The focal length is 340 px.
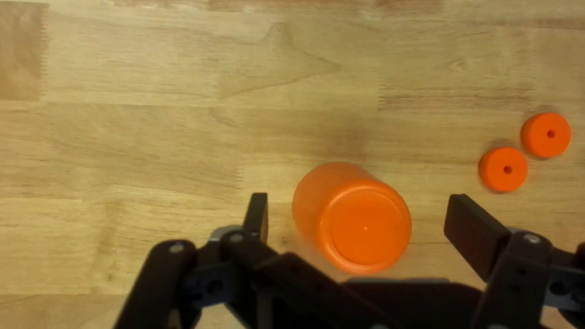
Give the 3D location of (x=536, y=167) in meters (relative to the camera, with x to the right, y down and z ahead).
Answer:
(0.208, 0.001, 0.287)

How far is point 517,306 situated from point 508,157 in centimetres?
23.7

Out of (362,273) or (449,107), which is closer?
(362,273)

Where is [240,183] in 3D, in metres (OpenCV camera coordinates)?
(-0.043, 0.014, 0.272)

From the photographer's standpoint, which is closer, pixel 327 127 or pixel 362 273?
pixel 362 273

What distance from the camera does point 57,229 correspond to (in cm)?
26.5

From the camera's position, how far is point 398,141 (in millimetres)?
279

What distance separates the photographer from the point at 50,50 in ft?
0.86

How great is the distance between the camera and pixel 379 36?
0.28 m

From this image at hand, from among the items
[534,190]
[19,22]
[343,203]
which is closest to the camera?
[343,203]

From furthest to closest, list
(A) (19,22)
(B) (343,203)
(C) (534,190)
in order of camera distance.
1. (C) (534,190)
2. (A) (19,22)
3. (B) (343,203)

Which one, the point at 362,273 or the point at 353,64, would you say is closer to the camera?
the point at 362,273

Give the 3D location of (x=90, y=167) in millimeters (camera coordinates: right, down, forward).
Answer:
(-161, 1, 265)

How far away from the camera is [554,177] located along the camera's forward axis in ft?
0.94

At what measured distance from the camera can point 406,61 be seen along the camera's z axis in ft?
0.91

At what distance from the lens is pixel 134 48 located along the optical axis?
265mm

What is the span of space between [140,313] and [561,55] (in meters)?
0.36

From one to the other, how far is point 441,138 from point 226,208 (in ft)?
0.61

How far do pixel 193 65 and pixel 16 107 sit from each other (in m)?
0.14

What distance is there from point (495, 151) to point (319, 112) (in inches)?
5.80

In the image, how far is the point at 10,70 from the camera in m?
0.26

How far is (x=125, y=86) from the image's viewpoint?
0.27 meters

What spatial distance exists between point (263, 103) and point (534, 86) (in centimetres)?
23.0
